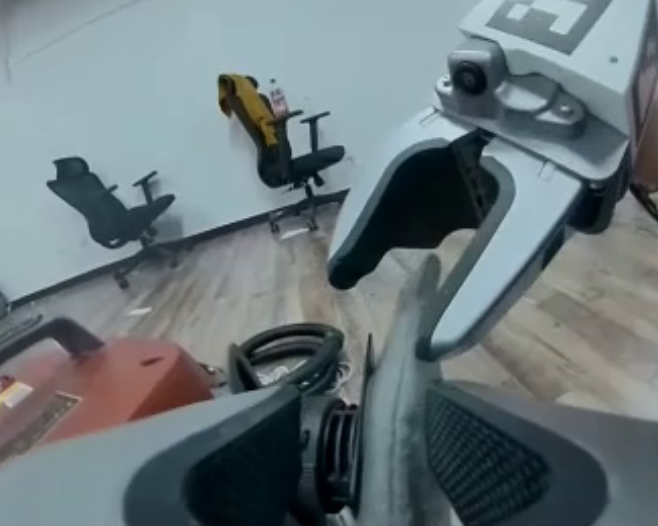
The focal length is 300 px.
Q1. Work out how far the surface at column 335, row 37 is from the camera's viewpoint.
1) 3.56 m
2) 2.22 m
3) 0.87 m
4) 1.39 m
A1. 2

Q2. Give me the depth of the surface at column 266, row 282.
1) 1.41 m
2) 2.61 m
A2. 1

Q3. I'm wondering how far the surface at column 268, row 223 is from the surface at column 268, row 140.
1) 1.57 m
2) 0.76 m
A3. 2

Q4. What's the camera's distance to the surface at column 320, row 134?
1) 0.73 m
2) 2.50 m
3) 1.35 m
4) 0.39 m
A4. 2

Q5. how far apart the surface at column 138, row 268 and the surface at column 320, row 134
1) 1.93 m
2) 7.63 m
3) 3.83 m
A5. 1

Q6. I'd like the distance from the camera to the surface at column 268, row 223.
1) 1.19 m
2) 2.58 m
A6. 2

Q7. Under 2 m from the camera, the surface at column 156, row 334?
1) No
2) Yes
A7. 2

